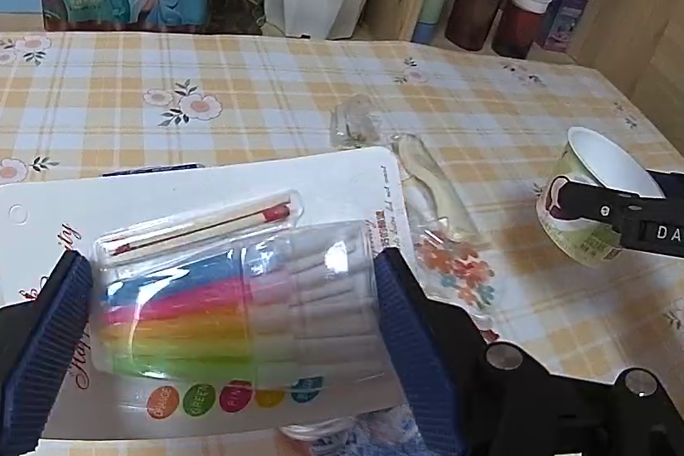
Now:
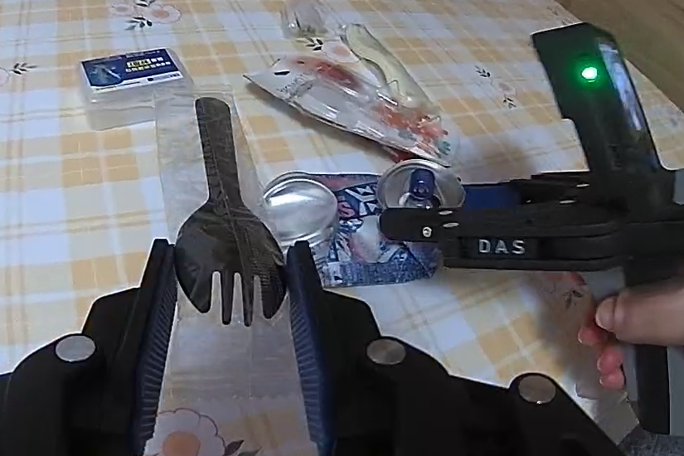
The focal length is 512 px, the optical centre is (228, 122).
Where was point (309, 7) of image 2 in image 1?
[362, 111]
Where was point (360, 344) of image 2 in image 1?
on the gripper
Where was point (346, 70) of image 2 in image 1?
hidden
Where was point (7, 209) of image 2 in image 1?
hidden
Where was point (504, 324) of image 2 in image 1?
out of view
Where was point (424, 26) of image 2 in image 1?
[484, 132]
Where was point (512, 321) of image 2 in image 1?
out of view
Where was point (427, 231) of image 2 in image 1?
moved
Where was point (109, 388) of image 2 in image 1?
on the gripper
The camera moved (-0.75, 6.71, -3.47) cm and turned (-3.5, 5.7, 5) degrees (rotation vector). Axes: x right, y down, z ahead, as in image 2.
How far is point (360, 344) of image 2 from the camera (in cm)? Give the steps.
In image 1: it moves with the camera, so can't triangulate
Depth ≈ 8.1 cm
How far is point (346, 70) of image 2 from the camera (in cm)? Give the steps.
In image 1: hidden, so can't triangulate
Depth ≈ 43.2 cm
